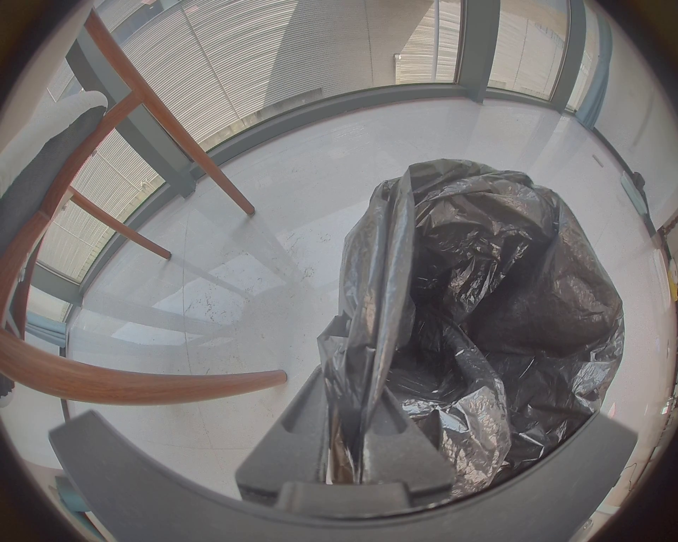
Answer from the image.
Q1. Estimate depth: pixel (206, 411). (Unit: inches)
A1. 11.5 in from the camera.

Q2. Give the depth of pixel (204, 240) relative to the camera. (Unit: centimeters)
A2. Looks like 47.1 cm.

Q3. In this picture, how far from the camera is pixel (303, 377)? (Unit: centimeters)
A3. Around 31.3 cm.

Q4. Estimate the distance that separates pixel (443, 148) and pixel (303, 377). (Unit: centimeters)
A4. It's about 76.3 cm.

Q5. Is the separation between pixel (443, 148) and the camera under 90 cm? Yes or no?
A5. Yes.

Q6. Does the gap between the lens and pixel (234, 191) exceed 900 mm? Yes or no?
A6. No.

